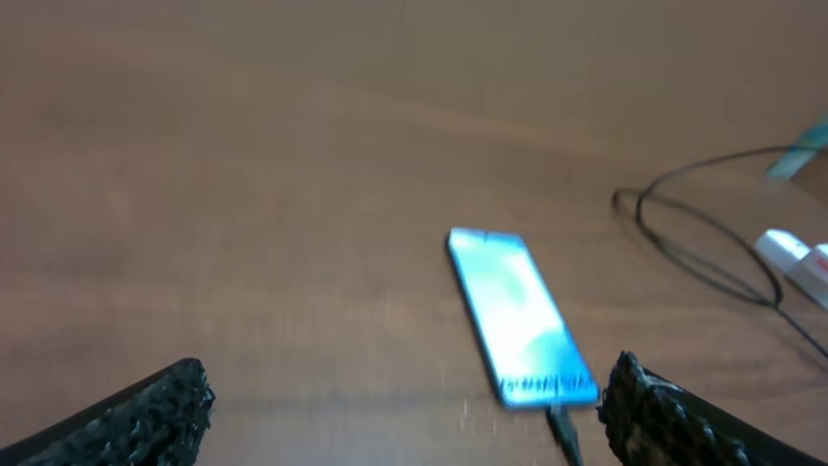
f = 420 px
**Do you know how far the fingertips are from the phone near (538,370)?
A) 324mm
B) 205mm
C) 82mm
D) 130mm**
B) 205mm

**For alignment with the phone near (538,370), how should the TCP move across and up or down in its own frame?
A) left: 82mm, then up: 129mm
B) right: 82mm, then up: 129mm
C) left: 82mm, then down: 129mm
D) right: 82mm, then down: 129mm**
D) right: 82mm, then down: 129mm

